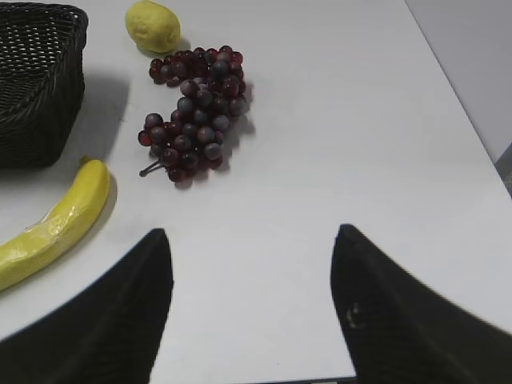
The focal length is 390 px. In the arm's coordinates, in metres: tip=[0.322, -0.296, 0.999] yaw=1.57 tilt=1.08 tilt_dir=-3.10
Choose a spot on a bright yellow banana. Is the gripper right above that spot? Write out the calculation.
Bright yellow banana: pixel (56, 225)
Where the gripper would land: below the picture
Gap right in the picture ~ -0.190 m
Gap up in the picture ~ 0.135 m
Picture right, in the arm's axes = (cos(yaw), sin(yaw)) = (cos(1.57), sin(1.57)) = (0.001, 1.000)
Picture up, in the arm's axes = (-sin(yaw), cos(yaw)) = (-1.000, 0.001)
Move = gap right * picture right + gap up * picture up = -0.190 * (0.001, 1.000) + 0.135 * (-1.000, 0.001) = (-0.135, -0.190) m
Goal = tip + move = (0.322, -0.296) + (-0.135, -0.190) = (0.187, -0.486) m
Distance to move = sqrt((-0.135)**2 + (-0.190)**2) = 0.233 m
Lined up (within 0.02 m)? 0.233 >= 0.02, so no
